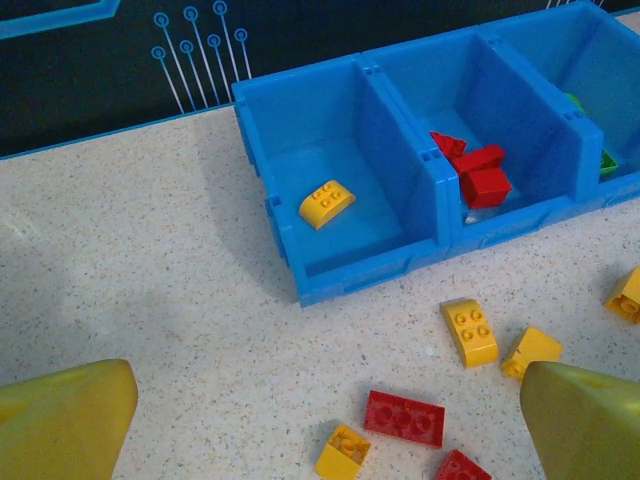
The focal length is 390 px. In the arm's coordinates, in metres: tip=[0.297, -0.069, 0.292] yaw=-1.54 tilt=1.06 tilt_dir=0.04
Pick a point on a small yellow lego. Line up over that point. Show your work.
Small yellow lego: at (332, 197)
Spot straight below the gripper: (331, 462)
Error right in the picture ≈ 0.002 m
Error up in the picture ≈ 0.266 m
Picture right, in the arm's axes = (cos(yaw), sin(yaw)) = (cos(-1.54), sin(-1.54)) = (0.031, -1.000)
Picture up, in the arm's axes = (-sin(yaw), cos(yaw)) = (1.000, 0.031)
Move = error right × picture right + error up × picture up = 0.002 × (0.031, -1.000) + 0.266 × (1.000, 0.031) = (0.266, 0.006) m
New position = tip + move = (0.297, -0.069) + (0.266, 0.006) = (0.563, -0.063) m
Length of the move = √(0.266² + 0.006²) = 0.266 m
Lined up to begin with (within 0.02 m)? 0.266 ≥ 0.02, so no
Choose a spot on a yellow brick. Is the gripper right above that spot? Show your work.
Yellow brick: at (534, 345)
Spot straight below the gripper: (331, 462)
Error right in the picture ≈ 0.179 m
Error up in the picture ≈ 0.092 m
Picture right, in the arm's axes = (cos(yaw), sin(yaw)) = (cos(-1.54), sin(-1.54)) = (0.031, -1.000)
Picture up, in the arm's axes = (-sin(yaw), cos(yaw)) = (1.000, 0.031)
Move = error right × picture right + error up × picture up = 0.179 × (0.031, -1.000) + 0.092 × (1.000, 0.031) = (0.098, -0.176) m
New position = tip + move = (0.297, -0.069) + (0.098, -0.176) = (0.395, -0.245) m
Length of the move = √(0.098² + (-0.176)²) = 0.201 m
Lined up (within 0.02 m)? 0.201 ≥ 0.02, so no
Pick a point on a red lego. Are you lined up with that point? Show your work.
Red lego: at (412, 420)
Spot straight below the gripper: (331, 462)
Error right in the picture ≈ 0.068 m
Error up in the picture ≈ 0.032 m
Picture right, in the arm's axes = (cos(yaw), sin(yaw)) = (cos(-1.54), sin(-1.54)) = (0.031, -1.000)
Picture up, in the arm's axes = (-sin(yaw), cos(yaw)) = (1.000, 0.031)
Move = error right × picture right + error up × picture up = 0.068 × (0.031, -1.000) + 0.032 × (1.000, 0.031) = (0.034, -0.067) m
New position = tip + move = (0.297, -0.069) + (0.034, -0.067) = (0.331, -0.136) m
Length of the move = √(0.034² + (-0.067)²) = 0.075 m
Lined up (within 0.02 m)? 0.075 ≥ 0.02, so no
